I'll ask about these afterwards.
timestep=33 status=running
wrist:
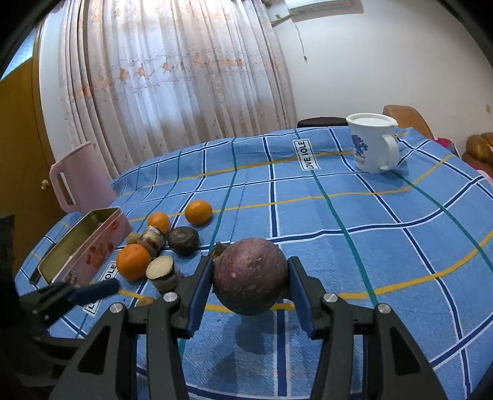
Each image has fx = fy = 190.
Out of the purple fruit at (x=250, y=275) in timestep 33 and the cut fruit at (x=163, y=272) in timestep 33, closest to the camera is the purple fruit.
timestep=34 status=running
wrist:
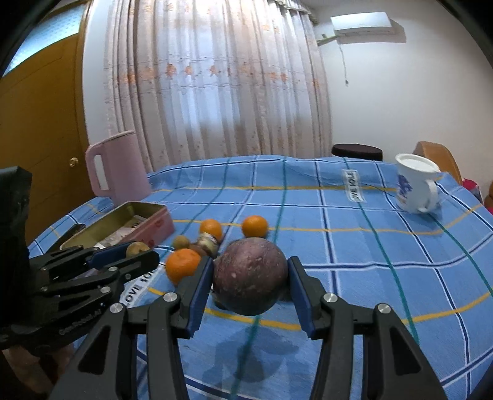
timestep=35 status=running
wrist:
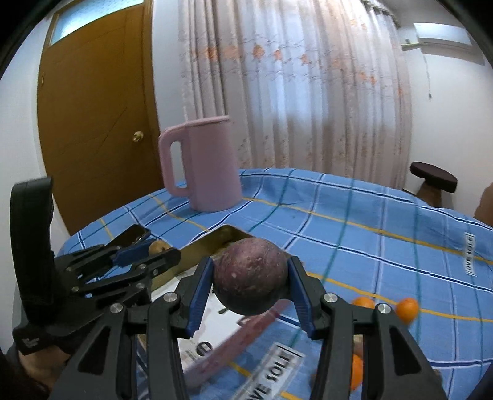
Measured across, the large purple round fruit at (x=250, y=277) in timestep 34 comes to 4.3 cm.
